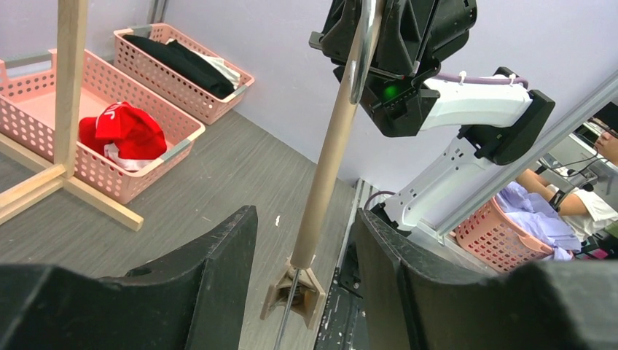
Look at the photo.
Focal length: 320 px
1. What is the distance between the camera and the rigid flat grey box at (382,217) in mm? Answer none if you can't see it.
none
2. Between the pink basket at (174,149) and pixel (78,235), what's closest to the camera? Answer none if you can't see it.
Pixel (78,235)
